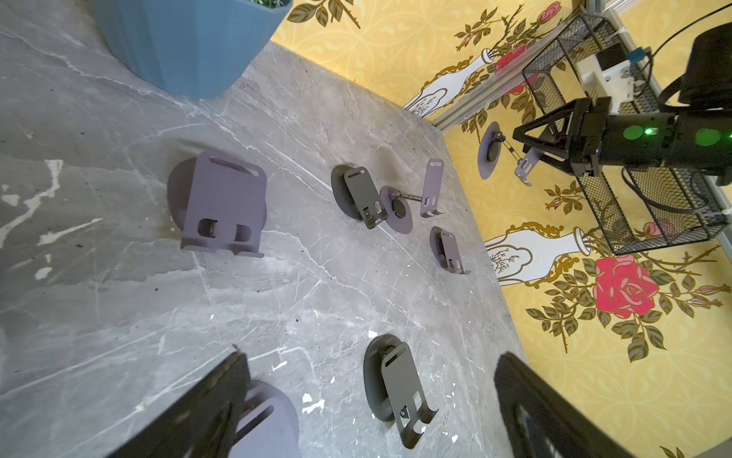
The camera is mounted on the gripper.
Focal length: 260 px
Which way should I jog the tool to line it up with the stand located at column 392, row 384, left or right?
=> I'd say right.
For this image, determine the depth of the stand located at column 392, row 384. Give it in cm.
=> Close to 28.1cm.
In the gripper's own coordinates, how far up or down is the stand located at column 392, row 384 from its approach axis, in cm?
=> You need 18.7cm down.
